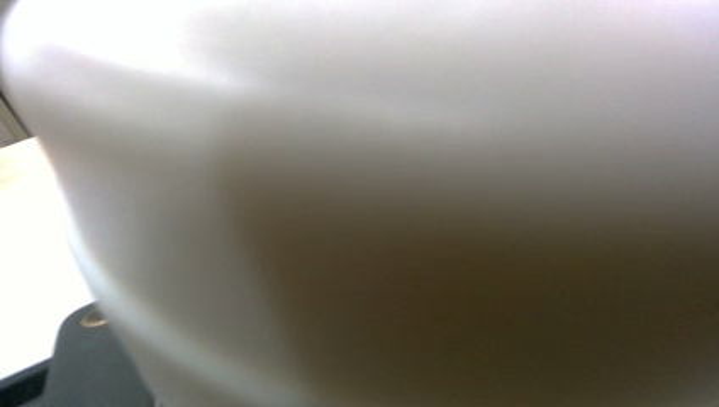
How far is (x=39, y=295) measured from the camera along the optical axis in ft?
0.471

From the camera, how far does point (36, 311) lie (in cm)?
13.8

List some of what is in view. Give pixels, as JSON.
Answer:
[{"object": "white lid", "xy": [407, 170]}]

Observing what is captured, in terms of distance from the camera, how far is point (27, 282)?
0.488 feet

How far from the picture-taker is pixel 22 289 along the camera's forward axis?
146 millimetres

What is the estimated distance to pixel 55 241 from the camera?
0.547 ft

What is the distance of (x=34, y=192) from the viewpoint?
19.4cm
